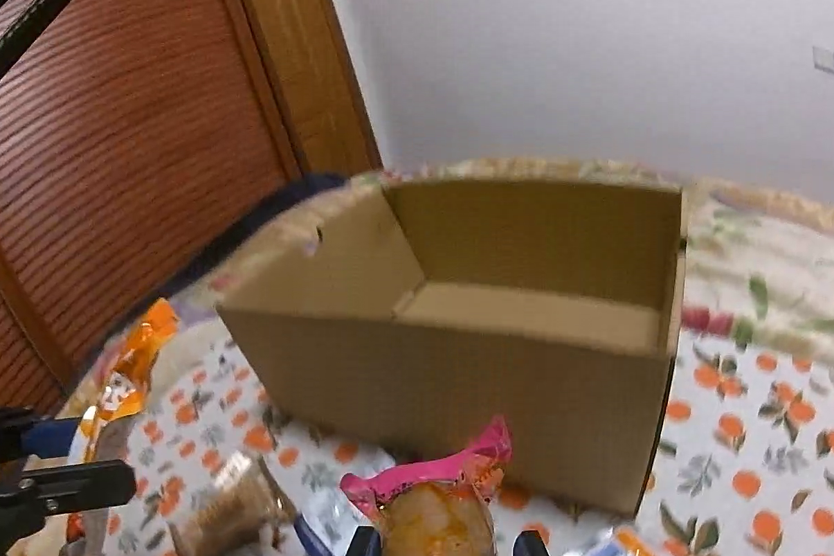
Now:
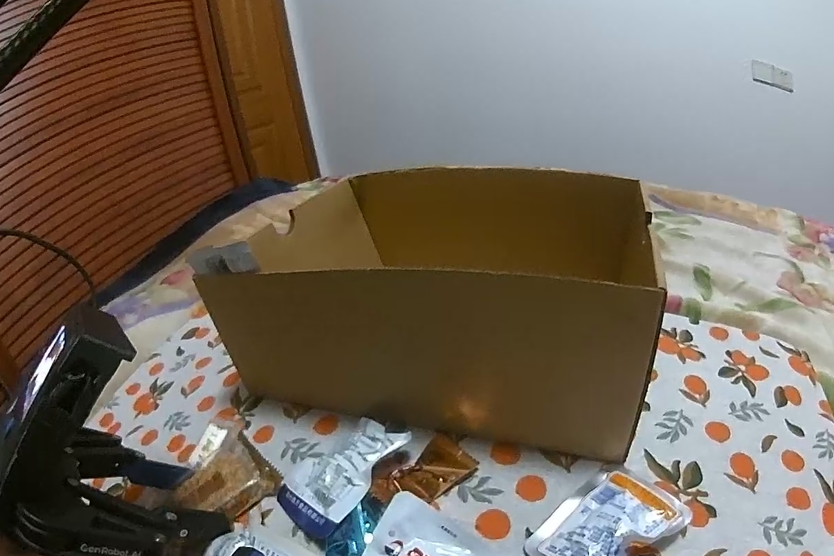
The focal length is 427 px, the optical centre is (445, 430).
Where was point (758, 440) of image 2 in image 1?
[789, 496]
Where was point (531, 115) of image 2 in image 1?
[591, 103]
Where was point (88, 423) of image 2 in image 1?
[133, 430]
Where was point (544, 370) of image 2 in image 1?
[545, 426]
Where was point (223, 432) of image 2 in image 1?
[247, 460]
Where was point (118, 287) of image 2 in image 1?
[170, 287]
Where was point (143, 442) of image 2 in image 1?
[181, 454]
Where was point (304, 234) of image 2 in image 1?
[334, 254]
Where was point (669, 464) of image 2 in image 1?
[685, 521]
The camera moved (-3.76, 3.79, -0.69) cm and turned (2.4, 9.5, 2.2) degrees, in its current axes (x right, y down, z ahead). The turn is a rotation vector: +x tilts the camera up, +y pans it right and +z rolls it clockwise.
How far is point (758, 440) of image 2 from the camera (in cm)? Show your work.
Match in image 1: (789, 496)
Lens distortion: too large to triangulate
Depth: about 25.2 cm
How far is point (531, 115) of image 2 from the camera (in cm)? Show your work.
Match in image 1: (591, 103)
Lens distortion: too large to triangulate
Depth: about 131.1 cm
